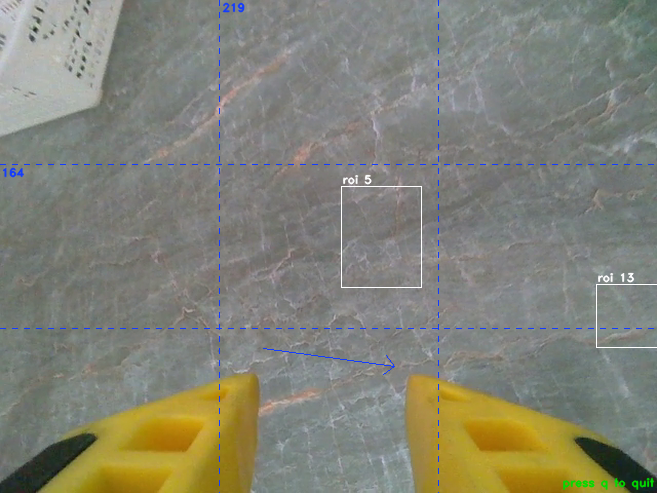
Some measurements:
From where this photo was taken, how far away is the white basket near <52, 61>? Approx. 39.7 cm.
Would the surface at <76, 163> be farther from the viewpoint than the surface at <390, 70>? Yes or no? Yes.
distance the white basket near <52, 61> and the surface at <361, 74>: Approx. 32.4 cm.
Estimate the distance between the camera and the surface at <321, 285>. Approx. 26.7 cm.
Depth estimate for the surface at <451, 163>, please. Approx. 24.6 cm.
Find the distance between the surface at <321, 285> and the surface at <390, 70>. Approx. 16.0 cm.
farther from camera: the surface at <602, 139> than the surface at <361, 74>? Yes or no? No.
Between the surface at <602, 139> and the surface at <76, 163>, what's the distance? Approx. 50.1 cm.
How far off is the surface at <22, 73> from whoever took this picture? Approx. 37.6 cm.
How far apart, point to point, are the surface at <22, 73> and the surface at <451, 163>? Approx. 40.3 cm.
